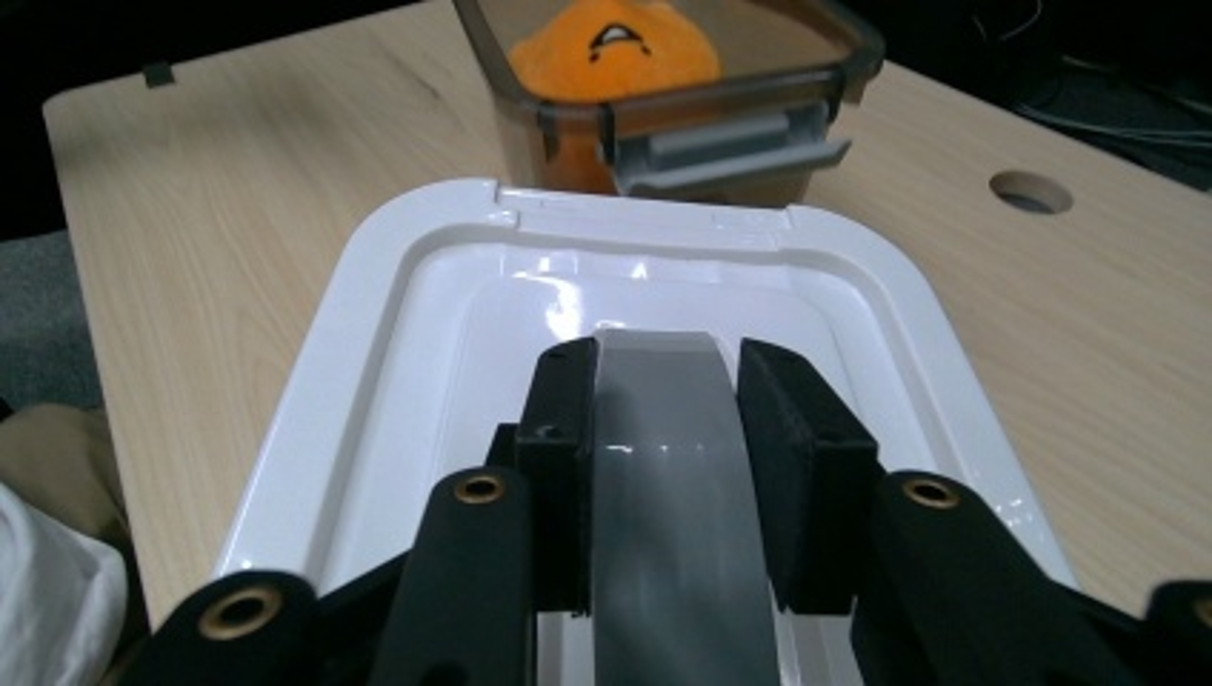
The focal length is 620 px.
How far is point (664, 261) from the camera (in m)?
0.178
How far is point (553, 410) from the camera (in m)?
0.080
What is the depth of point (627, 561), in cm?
8.0
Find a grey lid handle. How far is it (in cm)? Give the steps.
Position in the image: (724, 152)
Opposite edges: (616, 173), (822, 136)
Size in pixels = √((822 - 616)² + (173 - 136)²) = 209 px
Physical size ≈ 8.5 cm
Distance from the camera = focal length × physical size / size in pixels = 620 × 8.5 / 209 = 25.2 cm
